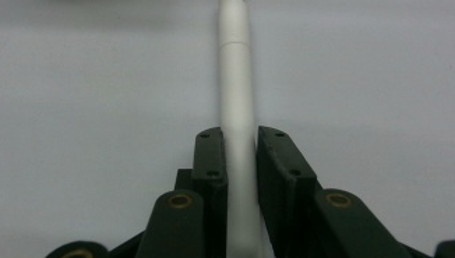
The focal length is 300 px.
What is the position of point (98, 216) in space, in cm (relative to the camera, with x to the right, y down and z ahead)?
(-4.8, 3.3, 11.0)

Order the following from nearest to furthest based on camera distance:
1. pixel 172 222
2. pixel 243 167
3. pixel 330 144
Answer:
1. pixel 172 222
2. pixel 243 167
3. pixel 330 144

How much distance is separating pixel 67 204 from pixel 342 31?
0.434ft

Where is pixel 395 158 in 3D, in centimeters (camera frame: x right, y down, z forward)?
(6.3, 1.1, 11.5)

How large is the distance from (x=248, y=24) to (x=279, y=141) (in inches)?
2.68

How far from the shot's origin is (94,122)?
121 mm

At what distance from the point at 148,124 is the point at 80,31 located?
0.189ft

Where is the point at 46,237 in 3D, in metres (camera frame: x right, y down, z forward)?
(-0.067, 0.040, 0.108)

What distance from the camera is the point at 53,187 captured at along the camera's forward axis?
11.3 centimetres

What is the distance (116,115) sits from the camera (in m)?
0.122

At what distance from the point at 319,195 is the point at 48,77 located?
0.395 feet

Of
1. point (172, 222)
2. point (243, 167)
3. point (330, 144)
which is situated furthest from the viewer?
point (330, 144)

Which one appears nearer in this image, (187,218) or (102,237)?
(187,218)

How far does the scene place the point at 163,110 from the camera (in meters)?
0.122

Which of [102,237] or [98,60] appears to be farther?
[98,60]

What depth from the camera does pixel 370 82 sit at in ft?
0.409

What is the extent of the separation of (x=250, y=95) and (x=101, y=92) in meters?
0.064

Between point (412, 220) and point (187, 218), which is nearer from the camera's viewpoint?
point (187, 218)

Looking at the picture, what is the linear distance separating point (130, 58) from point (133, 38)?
0.010 m

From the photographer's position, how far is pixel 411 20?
13.4 cm

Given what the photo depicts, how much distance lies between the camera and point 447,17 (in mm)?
134

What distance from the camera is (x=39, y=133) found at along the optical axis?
0.394 ft

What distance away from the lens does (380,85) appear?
0.124 metres
